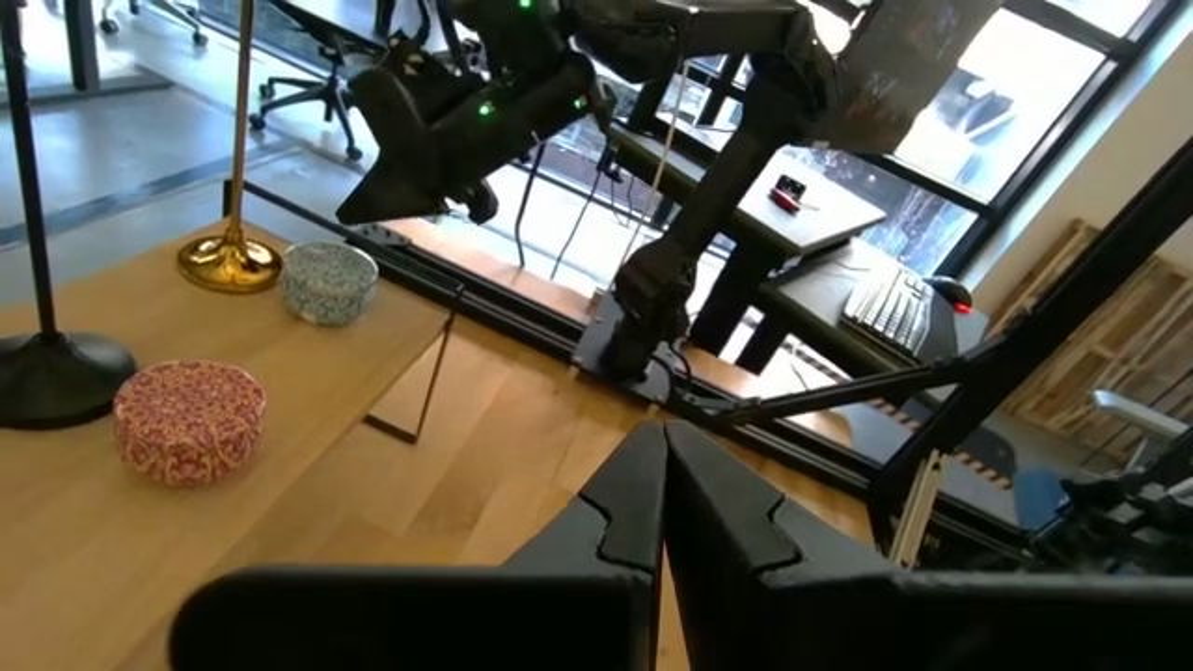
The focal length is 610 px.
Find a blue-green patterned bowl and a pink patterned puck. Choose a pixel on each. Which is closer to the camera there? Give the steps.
Blue-green patterned bowl: at (329, 271), depth ≈ 41.2 cm
Pink patterned puck: at (189, 407), depth ≈ 28.3 cm
Comparison: 28.3 < 41.2
Answer: pink patterned puck
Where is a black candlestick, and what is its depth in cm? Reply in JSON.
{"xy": [64, 369], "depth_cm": 29.6}
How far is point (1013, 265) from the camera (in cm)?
296.5
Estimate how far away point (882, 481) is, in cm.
74.0
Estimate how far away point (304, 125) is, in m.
2.797
